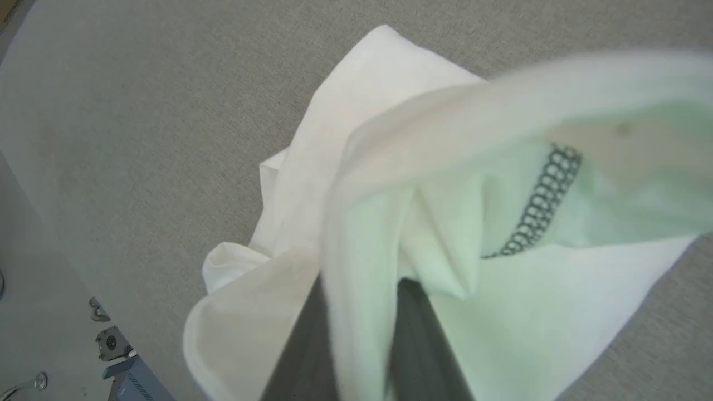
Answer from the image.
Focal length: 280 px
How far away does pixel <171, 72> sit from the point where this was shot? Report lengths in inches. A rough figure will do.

8 inches

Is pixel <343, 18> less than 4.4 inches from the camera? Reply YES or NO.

NO

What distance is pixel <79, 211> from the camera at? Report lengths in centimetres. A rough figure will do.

21 centimetres

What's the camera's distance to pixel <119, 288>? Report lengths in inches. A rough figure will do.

8 inches

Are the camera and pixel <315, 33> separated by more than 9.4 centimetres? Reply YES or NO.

YES

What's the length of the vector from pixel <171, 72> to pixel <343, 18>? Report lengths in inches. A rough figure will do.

5 inches

